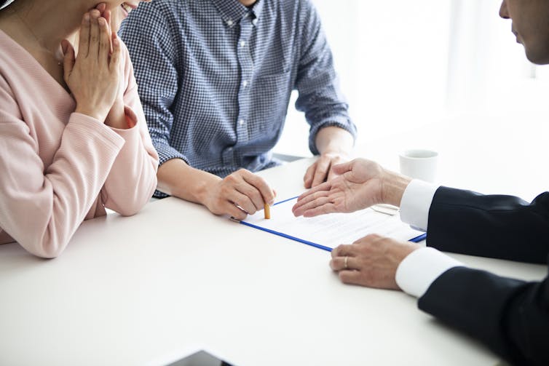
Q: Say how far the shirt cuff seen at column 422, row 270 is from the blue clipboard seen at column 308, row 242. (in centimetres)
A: I get 23.2 cm.
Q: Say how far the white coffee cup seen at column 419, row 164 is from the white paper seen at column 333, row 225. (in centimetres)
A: I get 24.8 cm.
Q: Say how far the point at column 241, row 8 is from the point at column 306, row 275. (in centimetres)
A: I get 77.9 cm.
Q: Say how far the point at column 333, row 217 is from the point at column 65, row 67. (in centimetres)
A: I get 51.0 cm.
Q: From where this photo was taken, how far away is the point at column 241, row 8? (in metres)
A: 1.823 m, roughly.
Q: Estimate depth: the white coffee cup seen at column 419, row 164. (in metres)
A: Roughly 1.570 m from the viewpoint.
